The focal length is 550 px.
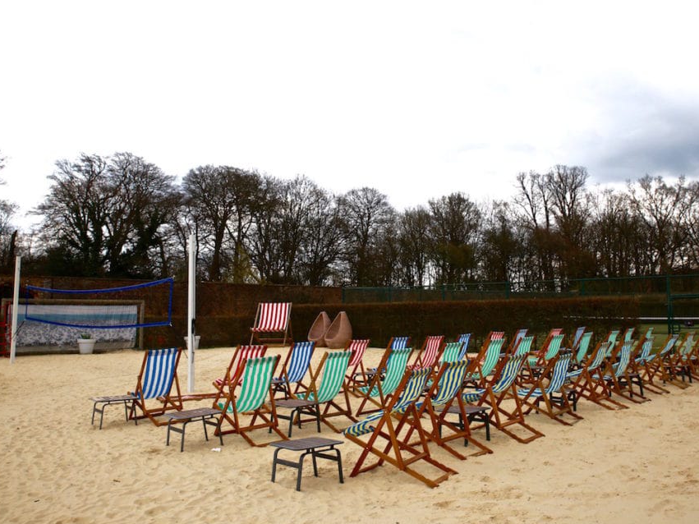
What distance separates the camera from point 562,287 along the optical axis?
20858mm

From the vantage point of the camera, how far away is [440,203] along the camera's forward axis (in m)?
32.2

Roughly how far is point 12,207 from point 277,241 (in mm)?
14251

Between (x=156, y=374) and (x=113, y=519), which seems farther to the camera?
(x=156, y=374)

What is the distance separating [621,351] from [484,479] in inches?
170

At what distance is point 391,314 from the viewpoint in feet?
57.7

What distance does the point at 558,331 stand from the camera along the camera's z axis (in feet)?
39.7

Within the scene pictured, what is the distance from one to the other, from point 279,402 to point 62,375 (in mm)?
7461

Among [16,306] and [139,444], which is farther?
[16,306]

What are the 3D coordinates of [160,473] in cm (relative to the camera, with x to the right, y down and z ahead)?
(-161, 181, 480)

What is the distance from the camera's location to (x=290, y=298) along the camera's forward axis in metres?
25.2

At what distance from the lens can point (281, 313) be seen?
682 inches

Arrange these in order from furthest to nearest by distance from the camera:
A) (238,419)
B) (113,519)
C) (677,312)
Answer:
1. (677,312)
2. (238,419)
3. (113,519)

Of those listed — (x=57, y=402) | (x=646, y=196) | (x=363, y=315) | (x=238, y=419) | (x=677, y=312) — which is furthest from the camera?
(x=646, y=196)

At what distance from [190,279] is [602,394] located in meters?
6.37

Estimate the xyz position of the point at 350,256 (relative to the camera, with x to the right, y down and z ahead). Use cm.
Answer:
(6, -32, 3274)

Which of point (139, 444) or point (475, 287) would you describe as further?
point (475, 287)

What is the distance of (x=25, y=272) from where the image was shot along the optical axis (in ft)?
92.3

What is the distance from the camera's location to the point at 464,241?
104 ft

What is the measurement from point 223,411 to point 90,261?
24.9m

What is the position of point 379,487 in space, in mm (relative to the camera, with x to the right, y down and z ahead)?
(234, 1772, 4343)

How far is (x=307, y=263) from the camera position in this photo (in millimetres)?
32410

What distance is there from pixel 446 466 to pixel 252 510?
5.67 ft
